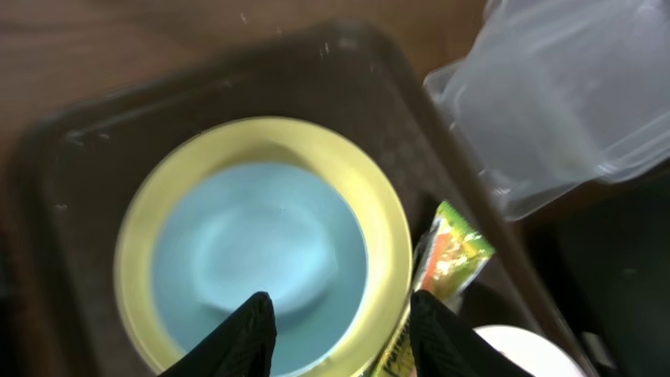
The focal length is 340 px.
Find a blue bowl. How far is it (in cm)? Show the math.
Pixel: (262, 234)
Edges: (159, 237), (362, 292)
Size in the image = sqrt((362 - 159)^2 + (292 - 237)^2) = 210 px
Real size ≈ 13.9 cm
Distance from the camera = focal length * real size / size in the image = 340 * 13.9 / 210 = 22.5 cm
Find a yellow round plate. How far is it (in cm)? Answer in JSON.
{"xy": [291, 141], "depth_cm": 24.7}
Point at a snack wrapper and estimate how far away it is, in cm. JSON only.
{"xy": [454, 251], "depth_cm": 24.2}
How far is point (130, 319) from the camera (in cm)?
19.9
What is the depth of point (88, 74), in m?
0.253
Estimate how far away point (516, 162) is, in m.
0.262
